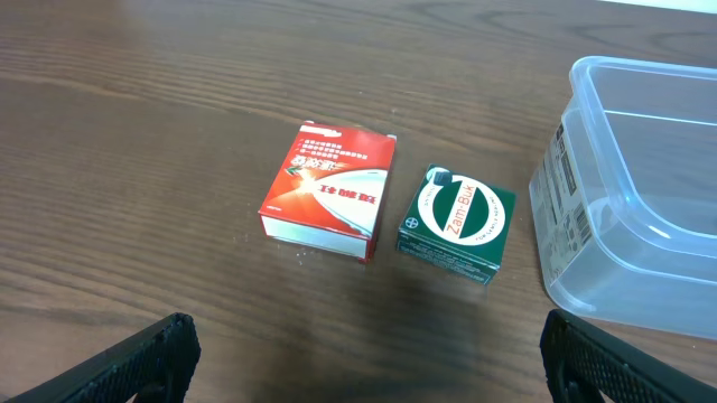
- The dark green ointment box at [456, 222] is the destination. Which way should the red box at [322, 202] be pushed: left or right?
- right
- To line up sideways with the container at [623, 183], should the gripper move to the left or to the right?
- right
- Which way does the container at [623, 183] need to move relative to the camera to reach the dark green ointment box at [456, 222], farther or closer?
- farther
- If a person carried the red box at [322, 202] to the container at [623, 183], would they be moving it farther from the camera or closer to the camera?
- closer
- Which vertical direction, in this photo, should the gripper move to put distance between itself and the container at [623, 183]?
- down
